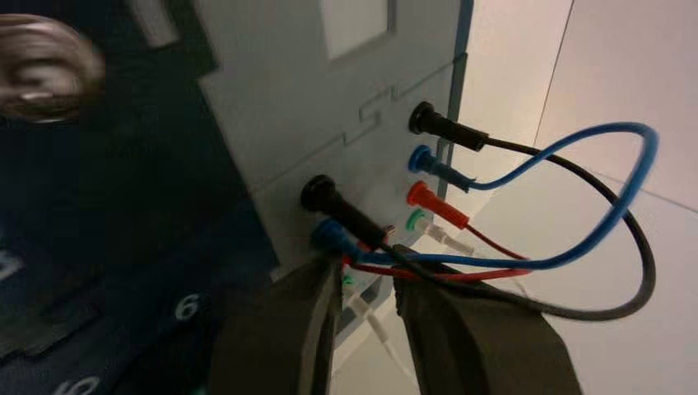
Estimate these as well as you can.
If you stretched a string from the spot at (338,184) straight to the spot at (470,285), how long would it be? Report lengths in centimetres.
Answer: About 5.8cm
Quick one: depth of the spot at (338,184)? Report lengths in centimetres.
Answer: About 12.9cm
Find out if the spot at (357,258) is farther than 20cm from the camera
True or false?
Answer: False
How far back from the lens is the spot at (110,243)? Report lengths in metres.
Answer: About 0.080m
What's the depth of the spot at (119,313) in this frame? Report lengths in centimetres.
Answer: About 9.1cm
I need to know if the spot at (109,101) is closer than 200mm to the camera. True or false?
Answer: True
